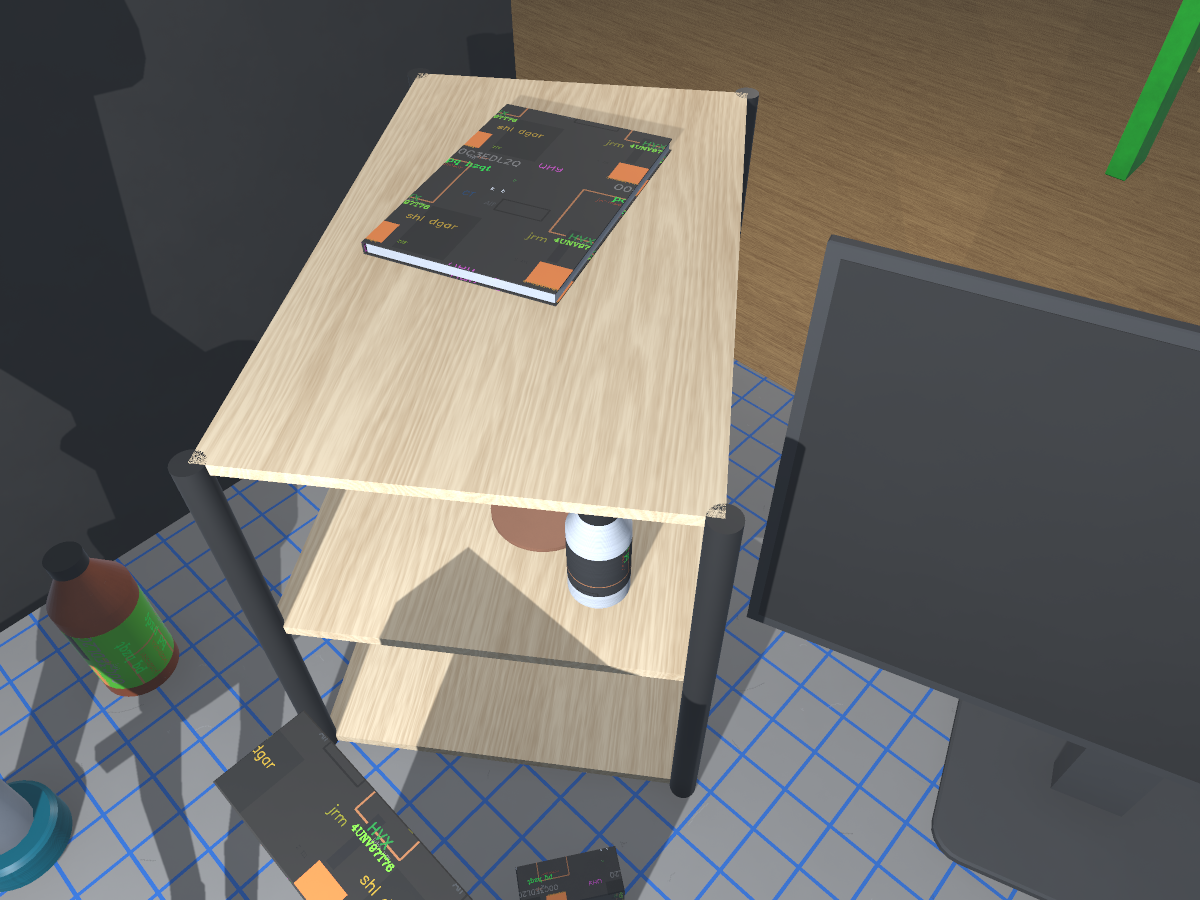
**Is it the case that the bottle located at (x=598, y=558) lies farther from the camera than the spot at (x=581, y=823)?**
No

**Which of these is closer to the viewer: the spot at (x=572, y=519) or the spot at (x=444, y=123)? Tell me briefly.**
The spot at (x=572, y=519), I think.

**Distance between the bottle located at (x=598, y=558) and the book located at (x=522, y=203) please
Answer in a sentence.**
I'd say 279 millimetres.

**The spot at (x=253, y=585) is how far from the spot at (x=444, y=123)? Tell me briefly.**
Roughly 436 millimetres.

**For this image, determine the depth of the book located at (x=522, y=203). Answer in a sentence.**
That's 694 millimetres.

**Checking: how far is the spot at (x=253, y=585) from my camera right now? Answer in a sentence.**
The camera is 608 millimetres from the spot at (x=253, y=585).

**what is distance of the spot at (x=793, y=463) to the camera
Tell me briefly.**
Around 612 millimetres.

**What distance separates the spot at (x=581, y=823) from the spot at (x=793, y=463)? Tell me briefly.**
Just about 357 millimetres.

